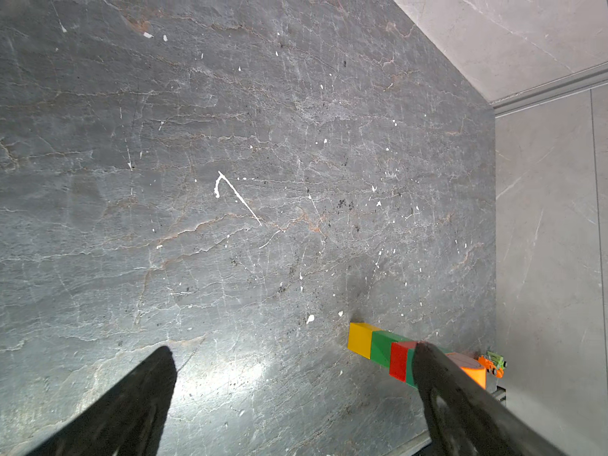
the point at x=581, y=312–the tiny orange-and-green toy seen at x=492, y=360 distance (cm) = 22.1
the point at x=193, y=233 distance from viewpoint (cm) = 23.8
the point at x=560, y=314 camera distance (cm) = 63.2
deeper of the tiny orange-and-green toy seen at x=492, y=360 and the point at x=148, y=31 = tiny orange-and-green toy seen at x=492, y=360
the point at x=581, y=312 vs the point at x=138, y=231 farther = point at x=581, y=312
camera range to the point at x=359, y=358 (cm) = 37.2
